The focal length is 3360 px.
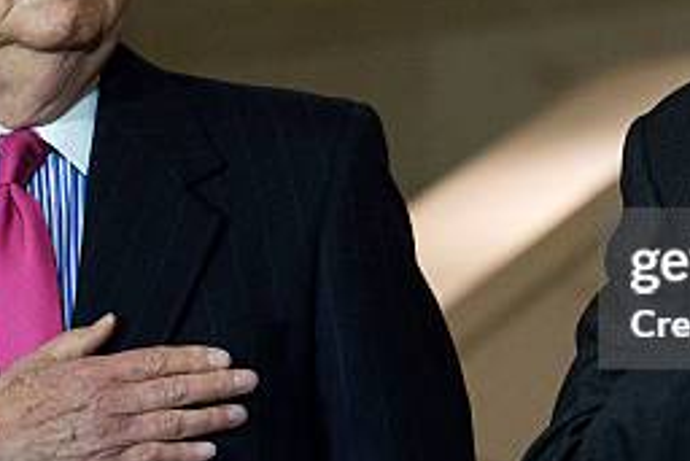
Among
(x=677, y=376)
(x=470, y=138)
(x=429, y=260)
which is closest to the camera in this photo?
(x=677, y=376)

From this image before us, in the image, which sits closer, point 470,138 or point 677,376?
point 677,376

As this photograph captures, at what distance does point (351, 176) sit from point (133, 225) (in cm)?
24

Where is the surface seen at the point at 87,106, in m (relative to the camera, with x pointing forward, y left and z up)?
(3.79, 0.29, 0.14)

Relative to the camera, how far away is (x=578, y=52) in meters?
9.18

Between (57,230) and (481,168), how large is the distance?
3.21m

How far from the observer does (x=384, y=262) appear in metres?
3.64

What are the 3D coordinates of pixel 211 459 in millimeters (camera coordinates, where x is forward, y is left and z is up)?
(3508, 138, -238)

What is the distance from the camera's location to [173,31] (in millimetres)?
9560

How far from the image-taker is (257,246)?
3.64 metres

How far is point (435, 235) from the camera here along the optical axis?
6292mm

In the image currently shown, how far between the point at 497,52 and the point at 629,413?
5.94 metres

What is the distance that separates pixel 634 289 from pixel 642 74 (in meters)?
4.21

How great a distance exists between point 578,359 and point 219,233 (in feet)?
1.35

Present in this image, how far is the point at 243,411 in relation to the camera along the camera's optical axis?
3516 mm

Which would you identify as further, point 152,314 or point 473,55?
point 473,55

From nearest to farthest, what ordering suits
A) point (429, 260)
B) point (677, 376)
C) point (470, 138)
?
point (677, 376), point (429, 260), point (470, 138)

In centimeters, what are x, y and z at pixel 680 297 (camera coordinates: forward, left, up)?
(345, -34, -7)

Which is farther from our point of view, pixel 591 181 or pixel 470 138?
pixel 470 138

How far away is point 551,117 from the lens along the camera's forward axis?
7.26m

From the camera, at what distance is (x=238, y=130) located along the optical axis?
3.76 meters

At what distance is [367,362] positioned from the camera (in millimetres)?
3563

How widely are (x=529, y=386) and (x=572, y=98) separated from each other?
2076 millimetres
